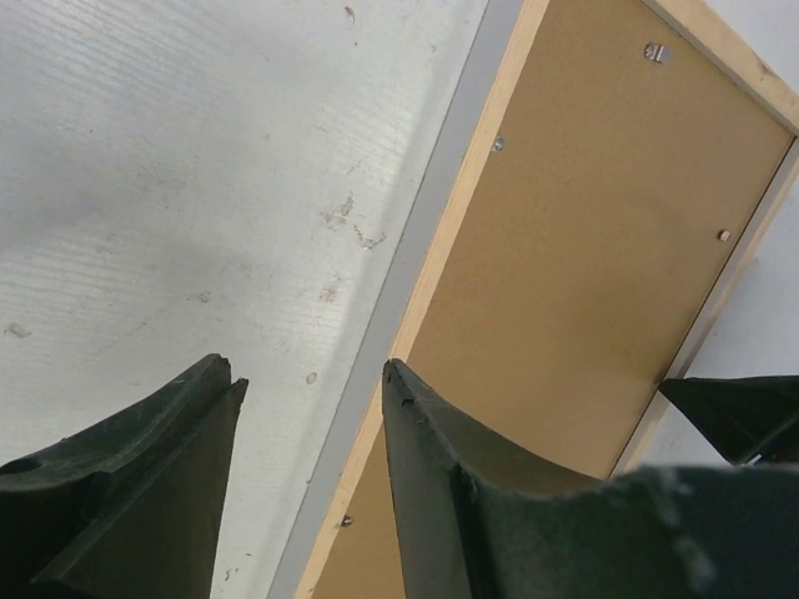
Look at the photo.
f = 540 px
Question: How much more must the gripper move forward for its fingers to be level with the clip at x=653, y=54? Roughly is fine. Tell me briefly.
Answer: Something like 213 millimetres.

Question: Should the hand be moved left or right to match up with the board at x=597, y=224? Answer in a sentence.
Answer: I'm going with right.

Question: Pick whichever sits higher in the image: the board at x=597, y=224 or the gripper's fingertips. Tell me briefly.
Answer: The board at x=597, y=224 is higher in the image.

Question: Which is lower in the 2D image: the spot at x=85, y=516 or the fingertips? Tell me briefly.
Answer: In the 2D image, the spot at x=85, y=516 appears lower than the fingertips.

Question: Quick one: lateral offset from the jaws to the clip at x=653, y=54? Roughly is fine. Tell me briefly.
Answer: Around 184 millimetres right.

